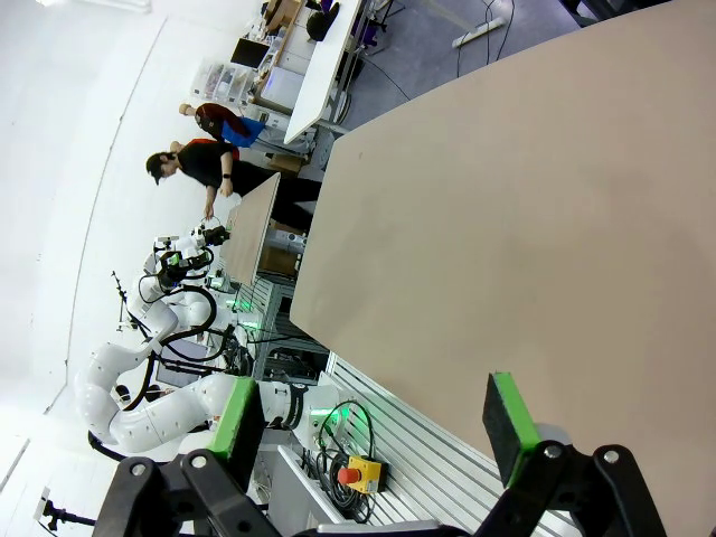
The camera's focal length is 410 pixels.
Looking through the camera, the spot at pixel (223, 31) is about 429.8 cm away.
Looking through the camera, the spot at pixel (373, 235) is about 87.0 cm away.
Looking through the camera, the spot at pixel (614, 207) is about 37.7 cm away.
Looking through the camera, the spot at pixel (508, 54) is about 185.1 cm away.
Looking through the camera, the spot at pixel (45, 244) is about 365.5 cm away.
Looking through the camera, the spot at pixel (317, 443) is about 104.5 cm away.
